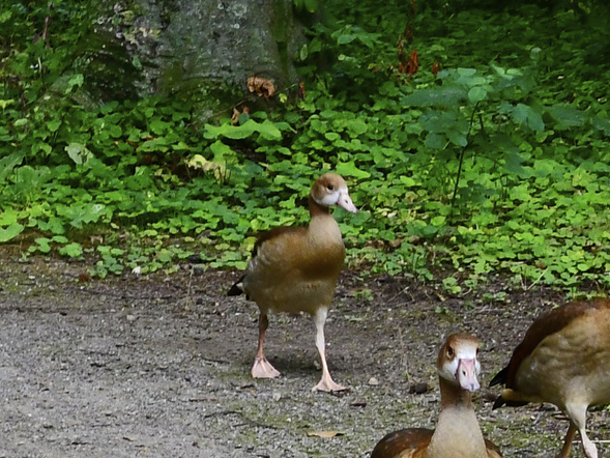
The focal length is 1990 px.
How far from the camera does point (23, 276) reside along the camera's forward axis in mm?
11287

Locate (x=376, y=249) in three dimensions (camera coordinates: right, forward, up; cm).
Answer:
(42, 1167, -12)

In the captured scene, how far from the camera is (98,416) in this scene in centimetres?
891

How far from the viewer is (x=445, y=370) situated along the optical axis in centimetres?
595

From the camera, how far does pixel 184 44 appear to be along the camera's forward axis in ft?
42.0

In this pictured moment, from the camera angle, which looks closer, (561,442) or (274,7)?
(561,442)

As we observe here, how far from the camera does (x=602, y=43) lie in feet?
53.6

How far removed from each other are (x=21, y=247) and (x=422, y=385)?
343cm

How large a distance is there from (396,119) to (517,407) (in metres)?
4.62

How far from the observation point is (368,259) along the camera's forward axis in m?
11.5

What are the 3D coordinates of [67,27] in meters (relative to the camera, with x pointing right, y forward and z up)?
(-1.78, 15.16, 1.51)

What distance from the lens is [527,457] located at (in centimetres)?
845

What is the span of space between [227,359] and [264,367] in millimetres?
342

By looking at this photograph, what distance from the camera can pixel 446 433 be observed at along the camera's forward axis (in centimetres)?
593

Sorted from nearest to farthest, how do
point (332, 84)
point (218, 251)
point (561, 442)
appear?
point (561, 442) < point (218, 251) < point (332, 84)

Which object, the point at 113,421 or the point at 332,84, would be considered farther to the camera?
the point at 332,84

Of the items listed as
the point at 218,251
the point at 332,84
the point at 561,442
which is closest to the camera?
the point at 561,442

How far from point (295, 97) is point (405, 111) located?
0.85m

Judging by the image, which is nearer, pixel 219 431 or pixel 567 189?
pixel 219 431

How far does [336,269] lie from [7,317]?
1995 millimetres

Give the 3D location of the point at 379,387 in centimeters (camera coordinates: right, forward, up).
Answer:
(35, 937, -75)

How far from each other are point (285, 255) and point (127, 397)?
3.30ft

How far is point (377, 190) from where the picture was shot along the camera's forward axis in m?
12.5
